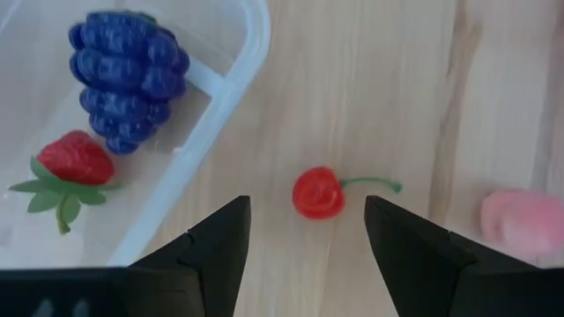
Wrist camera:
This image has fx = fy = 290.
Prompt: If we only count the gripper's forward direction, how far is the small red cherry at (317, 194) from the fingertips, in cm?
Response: 2.4

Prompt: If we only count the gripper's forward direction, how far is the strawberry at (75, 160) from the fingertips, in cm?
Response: 3.2

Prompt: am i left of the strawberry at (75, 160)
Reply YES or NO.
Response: NO

